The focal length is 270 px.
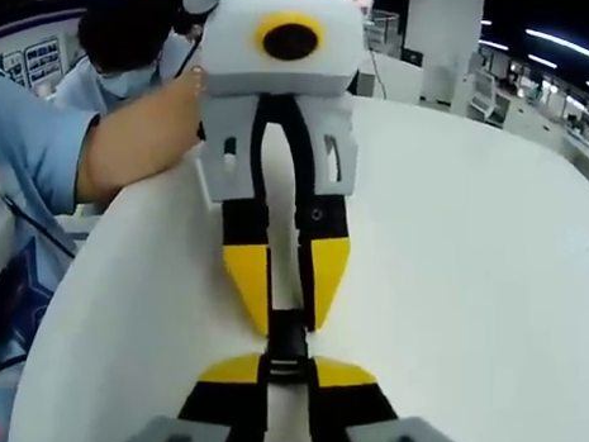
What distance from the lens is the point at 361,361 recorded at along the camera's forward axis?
123 millimetres

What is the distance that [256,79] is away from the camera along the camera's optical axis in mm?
110

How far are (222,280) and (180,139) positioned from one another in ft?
0.52

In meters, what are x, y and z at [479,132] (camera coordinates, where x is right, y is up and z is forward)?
(0.415, 0.210, 0.475)

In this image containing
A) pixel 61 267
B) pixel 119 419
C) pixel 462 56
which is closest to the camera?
pixel 119 419

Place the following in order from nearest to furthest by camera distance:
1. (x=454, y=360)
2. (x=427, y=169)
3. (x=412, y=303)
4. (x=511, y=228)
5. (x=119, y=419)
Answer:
1. (x=119, y=419)
2. (x=454, y=360)
3. (x=412, y=303)
4. (x=511, y=228)
5. (x=427, y=169)

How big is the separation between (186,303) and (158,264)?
0.140 feet

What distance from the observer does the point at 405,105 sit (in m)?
0.54

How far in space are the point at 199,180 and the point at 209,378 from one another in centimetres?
21.0

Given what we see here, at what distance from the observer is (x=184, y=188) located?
0.797 feet

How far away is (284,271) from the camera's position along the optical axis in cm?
16.9

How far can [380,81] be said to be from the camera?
1.60 metres

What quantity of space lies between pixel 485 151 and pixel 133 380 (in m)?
0.56

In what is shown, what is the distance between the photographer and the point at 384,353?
0.13 m

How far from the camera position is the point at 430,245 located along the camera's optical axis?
0.19m

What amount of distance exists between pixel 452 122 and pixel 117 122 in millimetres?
612

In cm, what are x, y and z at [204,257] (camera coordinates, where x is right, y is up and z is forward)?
(-6.2, -2.5, 17.6)

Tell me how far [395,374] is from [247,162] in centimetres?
13.2

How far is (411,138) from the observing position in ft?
1.21

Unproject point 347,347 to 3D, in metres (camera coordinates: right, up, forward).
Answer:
(0.029, -0.067, 0.130)

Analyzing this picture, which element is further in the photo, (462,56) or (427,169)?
(462,56)

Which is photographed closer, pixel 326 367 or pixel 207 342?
pixel 326 367

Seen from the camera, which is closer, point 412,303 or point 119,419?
point 119,419
